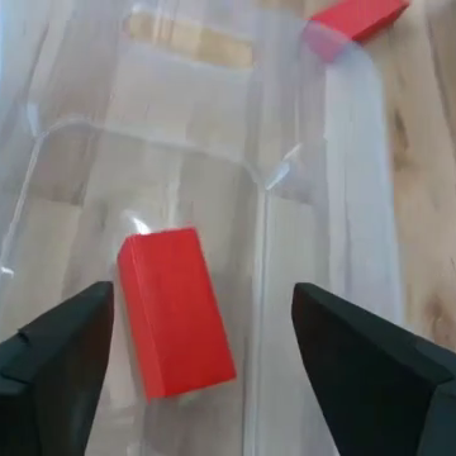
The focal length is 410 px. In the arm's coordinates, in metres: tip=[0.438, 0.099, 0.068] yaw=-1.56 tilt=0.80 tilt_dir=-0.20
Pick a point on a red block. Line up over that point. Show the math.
Red block: at (174, 331)
Going straight down, the gripper lands at: (176, 336)
Offset right in the picture ≈ -0.001 m
Offset up in the picture ≈ 0.002 m
Picture right, in the arm's axes = (cos(yaw), sin(yaw)) = (cos(-1.56), sin(-1.56)) = (0.011, -1.000)
Picture up, in the arm's axes = (-sin(yaw), cos(yaw)) = (1.000, 0.011)
Move = offset right · picture right + offset up · picture up = -0.001 · (0.011, -1.000) + 0.002 · (1.000, 0.011) = (0.002, 0.001) m
New position = tip + move = (0.438, 0.099) + (0.002, 0.001) = (0.440, 0.100) m
Distance to move = √(0.002² + 0.001²) = 0.002 m
Lined up already (within 0.02 m)? 0.002 < 0.02, so yes
